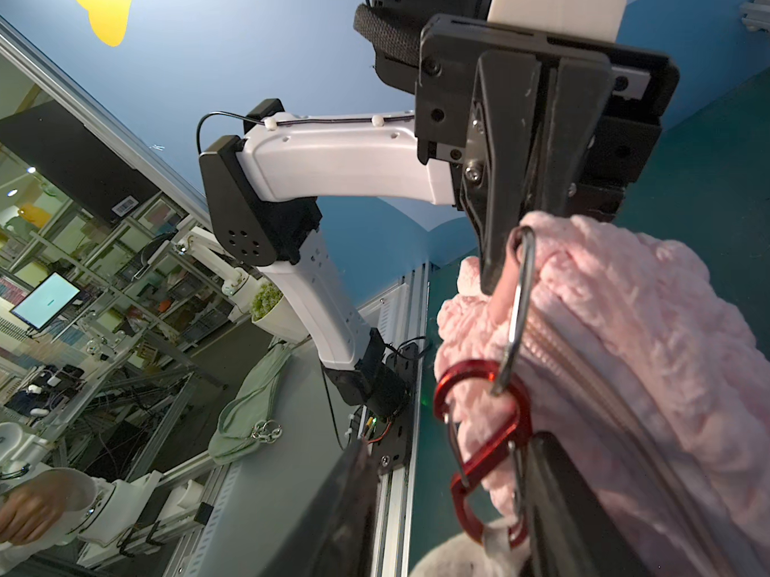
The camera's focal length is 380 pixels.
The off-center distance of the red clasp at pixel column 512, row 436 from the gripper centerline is 0.018 m to the right.
